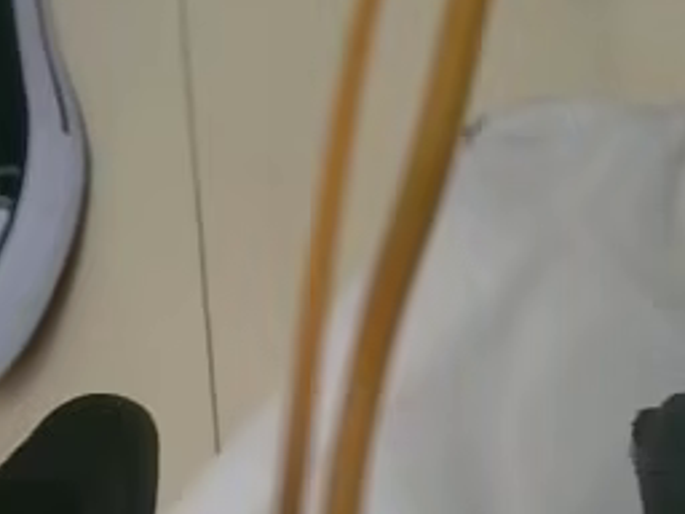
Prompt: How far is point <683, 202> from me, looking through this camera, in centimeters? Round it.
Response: 23 centimeters

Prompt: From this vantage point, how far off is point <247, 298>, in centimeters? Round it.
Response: 34 centimeters

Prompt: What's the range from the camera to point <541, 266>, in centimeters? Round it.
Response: 24 centimeters

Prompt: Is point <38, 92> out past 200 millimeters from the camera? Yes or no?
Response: yes

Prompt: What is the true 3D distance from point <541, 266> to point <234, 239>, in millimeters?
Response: 138 millimeters

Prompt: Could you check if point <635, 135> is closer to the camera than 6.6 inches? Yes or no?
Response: no

